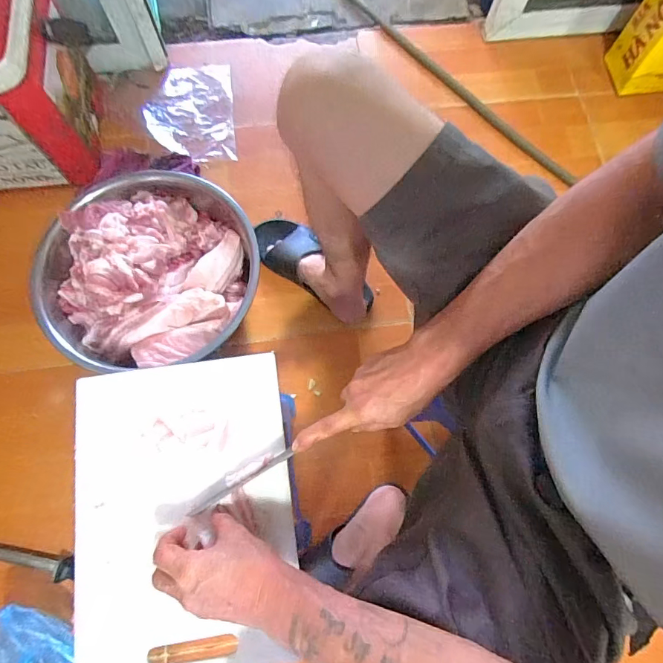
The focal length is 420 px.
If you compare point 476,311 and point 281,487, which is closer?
point 476,311

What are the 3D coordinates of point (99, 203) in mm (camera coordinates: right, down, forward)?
(-406, -225, 741)

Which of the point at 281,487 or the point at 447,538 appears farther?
the point at 281,487

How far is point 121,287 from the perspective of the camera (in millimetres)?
690

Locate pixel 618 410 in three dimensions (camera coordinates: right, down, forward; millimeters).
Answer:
(184, 51, 272)

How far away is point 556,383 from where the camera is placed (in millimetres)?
338

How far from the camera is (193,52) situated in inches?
38.61

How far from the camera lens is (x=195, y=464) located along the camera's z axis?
50.9 cm

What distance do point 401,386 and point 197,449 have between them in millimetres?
262

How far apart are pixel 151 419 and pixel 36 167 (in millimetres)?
594

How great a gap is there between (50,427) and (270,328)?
42.4 centimetres

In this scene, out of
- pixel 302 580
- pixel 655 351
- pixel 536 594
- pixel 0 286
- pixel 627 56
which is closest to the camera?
pixel 655 351

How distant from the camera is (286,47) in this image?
98.4 centimetres

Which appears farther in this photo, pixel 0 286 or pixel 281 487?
pixel 0 286

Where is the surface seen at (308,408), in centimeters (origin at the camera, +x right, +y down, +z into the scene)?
(-4.2, 14.2, 77.9)

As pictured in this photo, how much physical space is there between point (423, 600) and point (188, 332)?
0.54 m

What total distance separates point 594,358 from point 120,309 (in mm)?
677

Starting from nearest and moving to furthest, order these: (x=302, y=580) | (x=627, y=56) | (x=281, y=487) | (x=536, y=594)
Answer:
1. (x=536, y=594)
2. (x=302, y=580)
3. (x=281, y=487)
4. (x=627, y=56)

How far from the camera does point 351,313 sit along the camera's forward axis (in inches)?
32.19

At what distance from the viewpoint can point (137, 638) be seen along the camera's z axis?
45.7 centimetres

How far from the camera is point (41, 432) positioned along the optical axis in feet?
2.45

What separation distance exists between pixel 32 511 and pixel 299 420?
1.554 feet

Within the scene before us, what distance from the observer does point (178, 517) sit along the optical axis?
0.49 m
